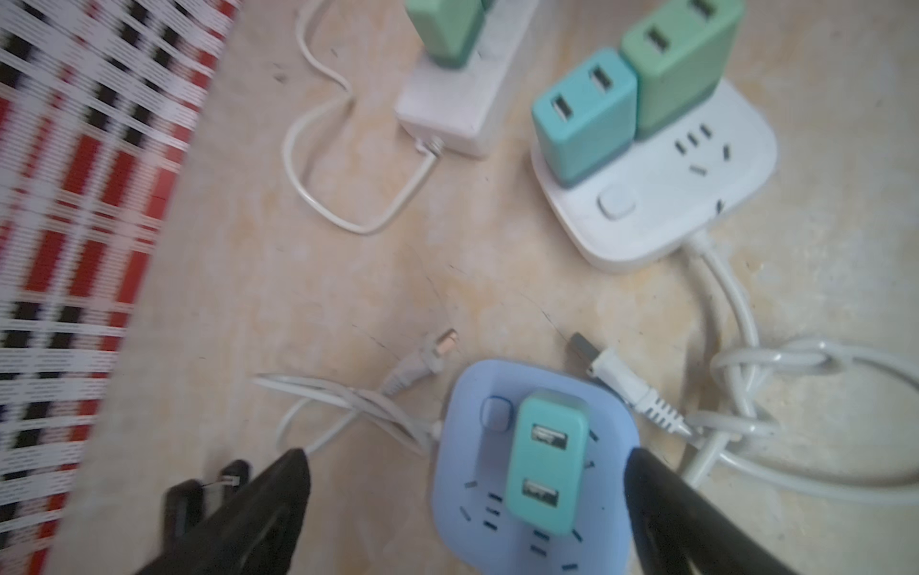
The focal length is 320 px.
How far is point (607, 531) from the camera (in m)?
0.146
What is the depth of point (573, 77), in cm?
14.1
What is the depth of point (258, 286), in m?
0.317
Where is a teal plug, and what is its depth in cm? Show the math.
Position in the image: (553, 430)
Edge pixels: (511, 455), (583, 467)
Span in the image = sqrt((583 - 511)^2 + (467 - 455)^2) = 73 px
Physical span: about 2.6 cm
Distance from the camera = focal length * physical span / span in the image = 320 * 2.6 / 73 = 11.4 cm
